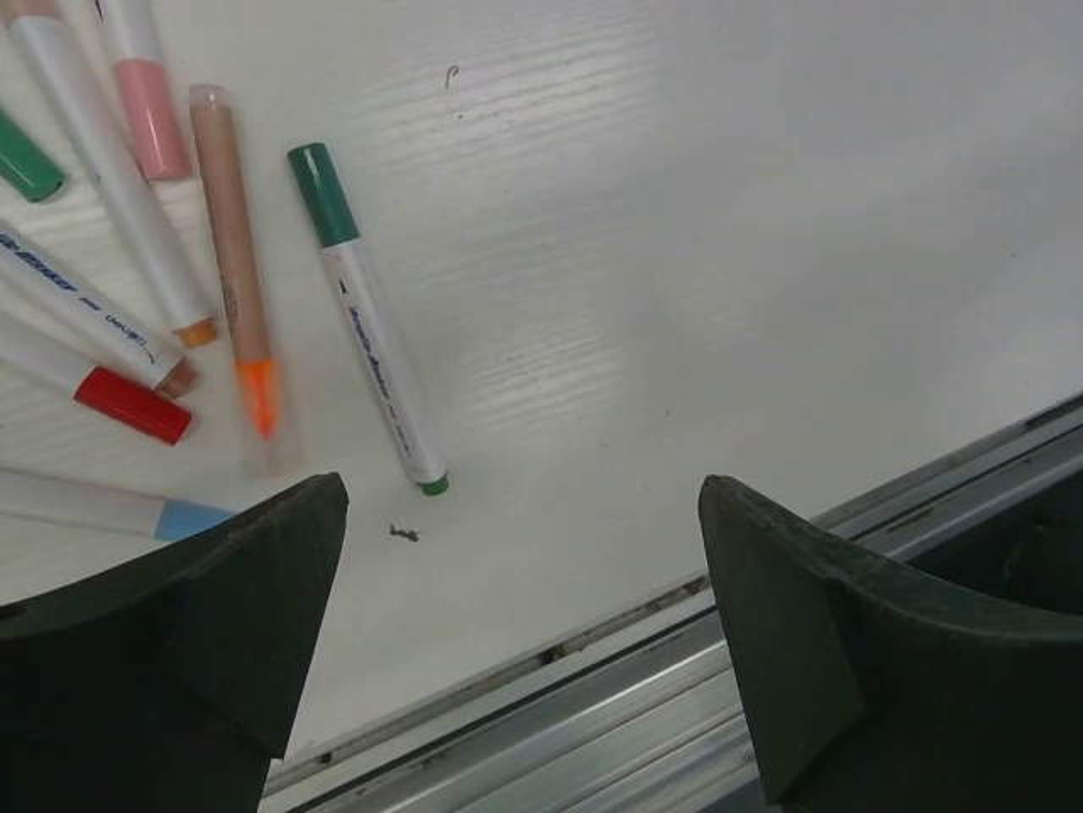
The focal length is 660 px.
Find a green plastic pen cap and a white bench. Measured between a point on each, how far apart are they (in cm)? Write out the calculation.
Green plastic pen cap: at (322, 190), depth ≈ 20.4 cm
White bench: at (711, 254), depth ≈ 26.2 cm
Gap across the image ≈ 13.5 cm
Depth gap = 26.2 − 20.4 = 5.8 cm
Total distance = √(gap across the image² + depth gap²) = √(13.5² + 5.8²) = 14.7 cm
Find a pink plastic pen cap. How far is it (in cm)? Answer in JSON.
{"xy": [149, 116], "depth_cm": 18.5}
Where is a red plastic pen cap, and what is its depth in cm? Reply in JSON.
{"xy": [132, 407], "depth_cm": 20.0}
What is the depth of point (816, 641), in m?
0.087
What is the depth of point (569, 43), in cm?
22.5
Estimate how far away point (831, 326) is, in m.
0.291
